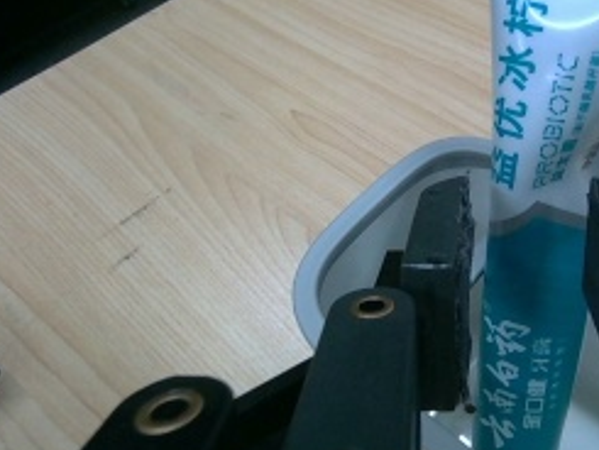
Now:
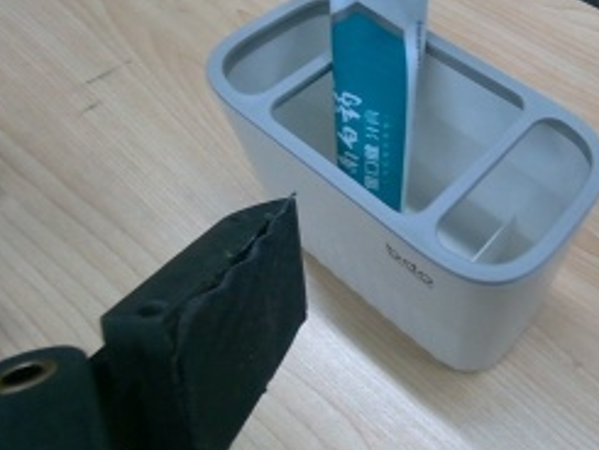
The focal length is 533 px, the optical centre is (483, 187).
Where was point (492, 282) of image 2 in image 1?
out of view
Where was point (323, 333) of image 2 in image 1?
out of view
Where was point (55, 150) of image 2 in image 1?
[84, 322]
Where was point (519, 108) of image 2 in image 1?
out of view
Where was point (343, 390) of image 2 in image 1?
out of view
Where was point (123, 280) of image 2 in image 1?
out of view
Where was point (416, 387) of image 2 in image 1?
out of view
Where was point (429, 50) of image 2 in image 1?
out of view
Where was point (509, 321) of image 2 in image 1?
out of view
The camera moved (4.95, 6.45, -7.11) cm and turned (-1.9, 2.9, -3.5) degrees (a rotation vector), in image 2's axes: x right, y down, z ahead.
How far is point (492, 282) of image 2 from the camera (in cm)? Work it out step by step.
Match in image 1: out of view, so can't triangulate
Depth ≈ 15.7 cm
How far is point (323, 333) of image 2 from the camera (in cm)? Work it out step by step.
Match in image 1: out of view, so can't triangulate
Depth ≈ 25.7 cm
